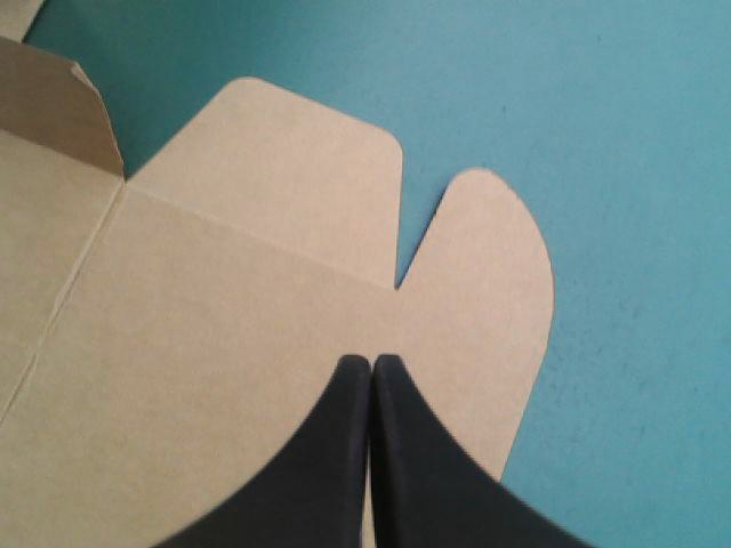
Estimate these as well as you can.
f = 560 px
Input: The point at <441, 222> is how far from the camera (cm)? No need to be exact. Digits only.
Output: 36
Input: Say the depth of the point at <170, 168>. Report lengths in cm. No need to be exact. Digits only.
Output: 36
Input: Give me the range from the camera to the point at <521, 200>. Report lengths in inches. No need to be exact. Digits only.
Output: 14
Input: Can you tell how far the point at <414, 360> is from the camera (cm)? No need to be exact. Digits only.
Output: 35
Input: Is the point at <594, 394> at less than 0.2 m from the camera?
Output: no
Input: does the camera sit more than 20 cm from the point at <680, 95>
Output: yes
